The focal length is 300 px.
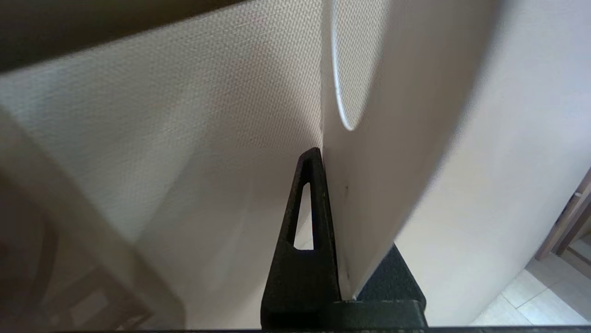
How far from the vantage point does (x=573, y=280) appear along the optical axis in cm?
90.8

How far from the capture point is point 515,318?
89.2 centimetres

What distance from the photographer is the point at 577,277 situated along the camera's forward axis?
2.990 ft

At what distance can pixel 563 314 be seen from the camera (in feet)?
2.855
